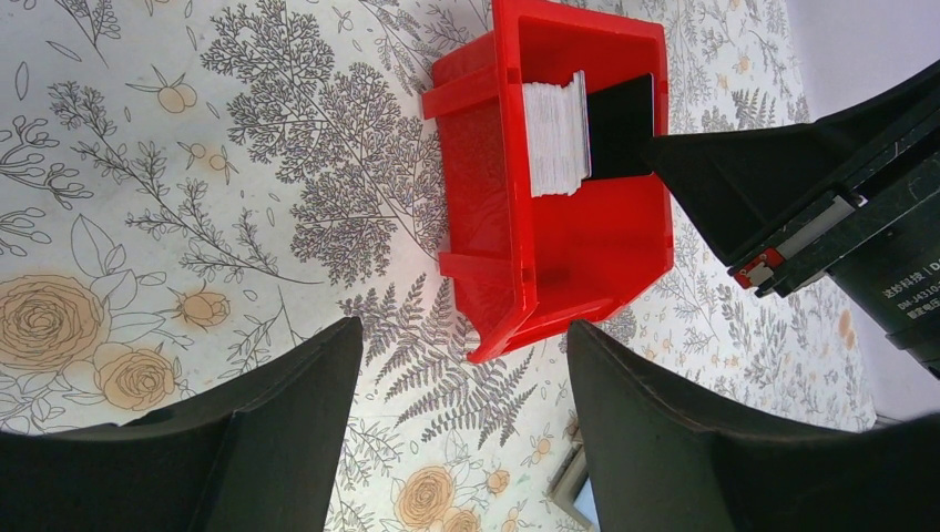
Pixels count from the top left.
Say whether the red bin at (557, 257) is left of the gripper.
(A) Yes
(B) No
(B) No
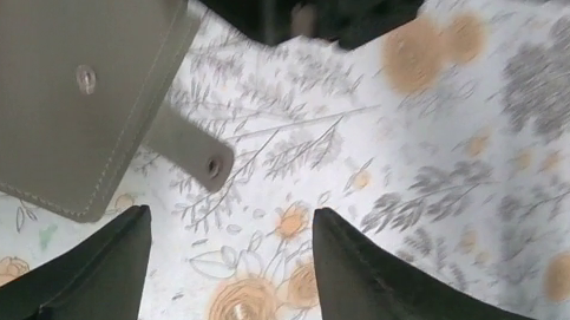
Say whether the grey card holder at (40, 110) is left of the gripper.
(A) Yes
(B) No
(A) Yes
